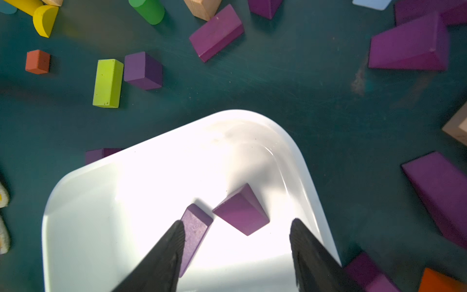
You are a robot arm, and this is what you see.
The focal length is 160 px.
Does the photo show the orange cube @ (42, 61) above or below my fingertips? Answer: Above.
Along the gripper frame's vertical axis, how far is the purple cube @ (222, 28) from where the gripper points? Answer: 108 millimetres up.
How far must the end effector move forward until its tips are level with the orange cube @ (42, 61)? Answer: 226 millimetres.
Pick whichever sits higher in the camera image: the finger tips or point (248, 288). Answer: The finger tips.
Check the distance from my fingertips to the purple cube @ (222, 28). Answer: 187 millimetres.
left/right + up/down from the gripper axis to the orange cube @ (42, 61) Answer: 314 millimetres to the left, then 73 millimetres up.
